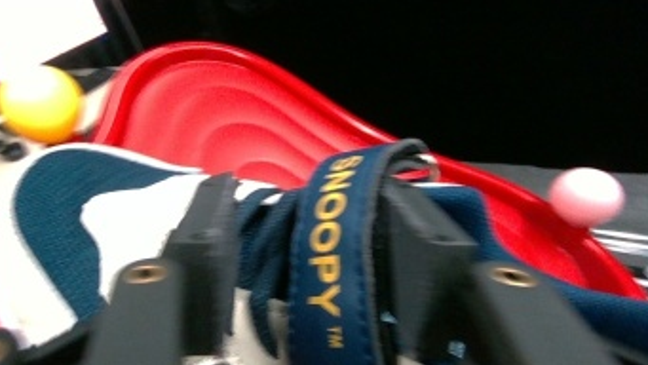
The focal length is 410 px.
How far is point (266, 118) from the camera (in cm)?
26.3
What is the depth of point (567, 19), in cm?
108.2
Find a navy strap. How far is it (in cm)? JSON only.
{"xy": [324, 257], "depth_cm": 9.4}
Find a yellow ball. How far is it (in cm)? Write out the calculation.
Position in the image: (38, 96)
Opposite edges: (26, 136), (49, 67)
Span in the image = sqrt((49 - 26)^2 + (136 - 67)^2) = 73 px
Physical span: about 2.9 cm
Depth = focal length * physical span / span in the image = 410 * 2.9 / 73 = 16.3 cm
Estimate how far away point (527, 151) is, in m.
1.391
